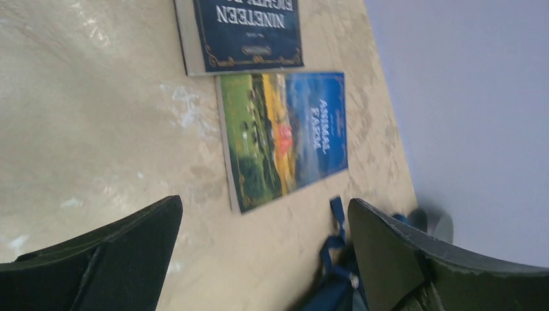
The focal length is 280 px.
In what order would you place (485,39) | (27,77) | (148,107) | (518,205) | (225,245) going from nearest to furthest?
1. (27,77)
2. (148,107)
3. (225,245)
4. (485,39)
5. (518,205)

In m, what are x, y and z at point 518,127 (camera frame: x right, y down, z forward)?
(0.386, -0.046, 0.443)

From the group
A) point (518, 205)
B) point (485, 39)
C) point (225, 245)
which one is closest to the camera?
point (225, 245)

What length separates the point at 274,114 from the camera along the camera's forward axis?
32.8 cm

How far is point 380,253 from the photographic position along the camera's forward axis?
0.336 ft

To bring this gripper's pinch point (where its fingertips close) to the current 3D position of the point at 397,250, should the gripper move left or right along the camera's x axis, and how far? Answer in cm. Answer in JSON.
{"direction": "right", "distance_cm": 4.5}

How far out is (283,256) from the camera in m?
0.377

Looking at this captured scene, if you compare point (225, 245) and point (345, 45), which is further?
point (345, 45)

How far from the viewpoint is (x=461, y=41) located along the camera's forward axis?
0.406m

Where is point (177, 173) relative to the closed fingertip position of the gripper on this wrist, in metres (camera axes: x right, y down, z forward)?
(-0.087, -0.008, 0.114)

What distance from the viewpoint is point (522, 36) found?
362 mm

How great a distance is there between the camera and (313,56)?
0.373 m

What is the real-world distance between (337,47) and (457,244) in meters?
0.647

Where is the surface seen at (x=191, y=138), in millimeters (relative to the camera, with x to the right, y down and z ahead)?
(-83, -17, 268)

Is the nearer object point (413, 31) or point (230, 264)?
point (230, 264)

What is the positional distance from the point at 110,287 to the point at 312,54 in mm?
351

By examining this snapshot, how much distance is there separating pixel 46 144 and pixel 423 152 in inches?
24.21

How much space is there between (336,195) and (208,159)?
0.241m

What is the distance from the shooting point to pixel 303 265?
0.409m

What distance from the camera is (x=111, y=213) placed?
227 millimetres

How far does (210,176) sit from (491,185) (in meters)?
0.559

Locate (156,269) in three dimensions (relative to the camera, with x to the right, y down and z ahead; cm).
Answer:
(-5.1, 4.8, 11.7)

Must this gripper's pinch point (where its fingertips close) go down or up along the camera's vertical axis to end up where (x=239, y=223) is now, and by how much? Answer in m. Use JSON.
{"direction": "down", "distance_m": 0.052}

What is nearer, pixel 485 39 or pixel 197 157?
pixel 197 157

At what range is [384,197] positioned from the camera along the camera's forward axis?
563 mm

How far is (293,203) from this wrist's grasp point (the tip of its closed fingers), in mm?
236

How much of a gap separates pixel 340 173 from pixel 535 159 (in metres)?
0.332
